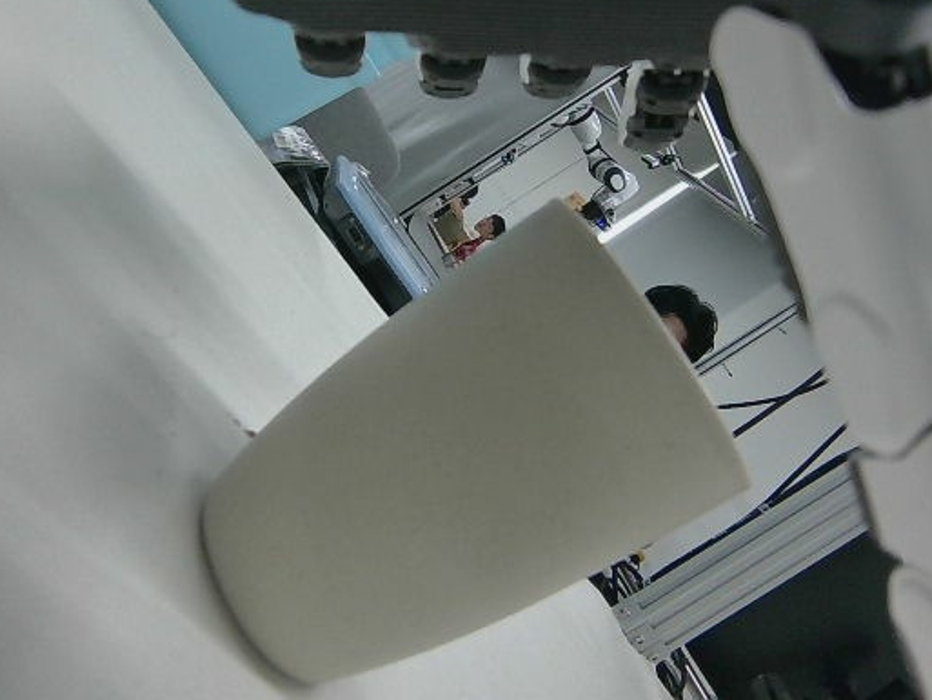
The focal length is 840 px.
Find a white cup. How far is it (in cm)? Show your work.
Location: (520, 431)
Opposite edges: (226, 599), (666, 335)
Size in the image = sqrt((666 - 226)**2 + (599 - 335)**2) = 513 px
Physical size ~ 10.7 cm
Depth = focal length * physical size / size in the image = 840 * 10.7 / 513 = 17.5 cm
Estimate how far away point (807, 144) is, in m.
0.076
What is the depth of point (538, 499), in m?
0.160
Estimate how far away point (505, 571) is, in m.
0.165
